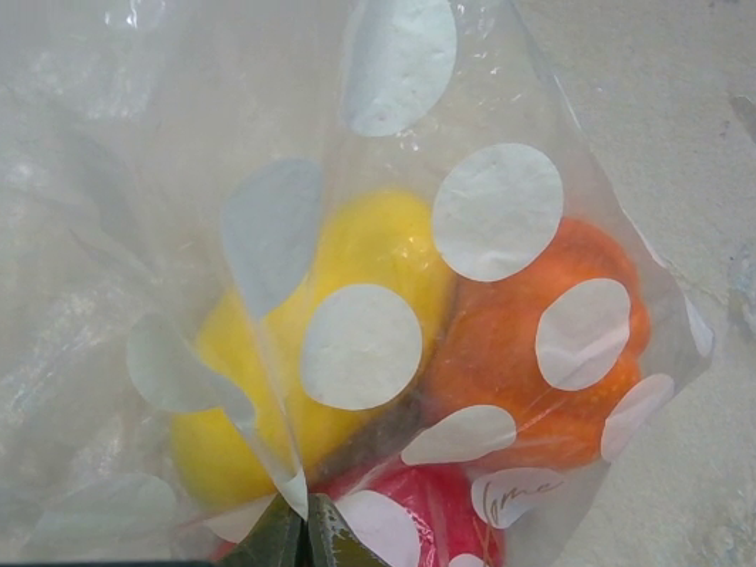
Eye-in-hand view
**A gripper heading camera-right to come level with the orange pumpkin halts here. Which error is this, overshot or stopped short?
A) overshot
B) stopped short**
B

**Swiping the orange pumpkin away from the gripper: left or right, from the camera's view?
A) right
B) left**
A

